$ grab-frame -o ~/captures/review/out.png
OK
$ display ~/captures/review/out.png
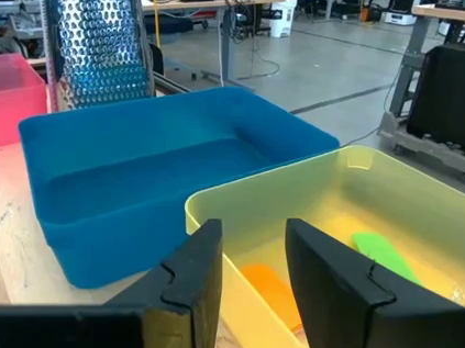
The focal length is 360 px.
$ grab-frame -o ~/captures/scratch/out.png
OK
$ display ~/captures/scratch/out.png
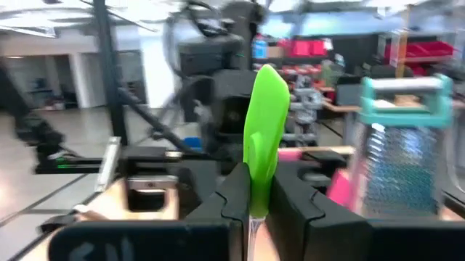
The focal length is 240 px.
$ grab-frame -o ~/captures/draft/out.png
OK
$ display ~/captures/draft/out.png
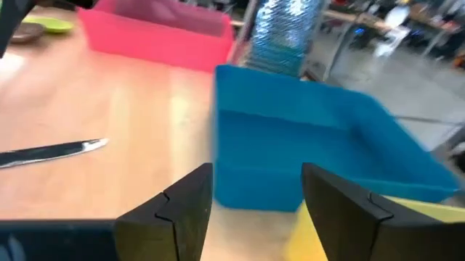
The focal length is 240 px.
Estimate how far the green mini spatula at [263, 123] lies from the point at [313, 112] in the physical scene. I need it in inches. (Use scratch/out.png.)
approx. 86.0 in
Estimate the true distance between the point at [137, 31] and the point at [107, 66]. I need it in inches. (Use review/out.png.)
approx. 2.2 in
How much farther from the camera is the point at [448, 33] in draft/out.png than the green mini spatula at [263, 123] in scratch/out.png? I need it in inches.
168.1 in
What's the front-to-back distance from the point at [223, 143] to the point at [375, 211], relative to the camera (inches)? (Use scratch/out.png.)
approx. 6.9 in
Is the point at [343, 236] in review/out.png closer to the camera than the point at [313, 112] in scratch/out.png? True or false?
true
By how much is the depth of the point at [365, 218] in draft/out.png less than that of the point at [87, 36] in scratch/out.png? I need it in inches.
161.3 in
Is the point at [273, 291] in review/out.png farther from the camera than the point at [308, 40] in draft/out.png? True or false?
false
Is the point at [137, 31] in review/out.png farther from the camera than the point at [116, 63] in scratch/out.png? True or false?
false
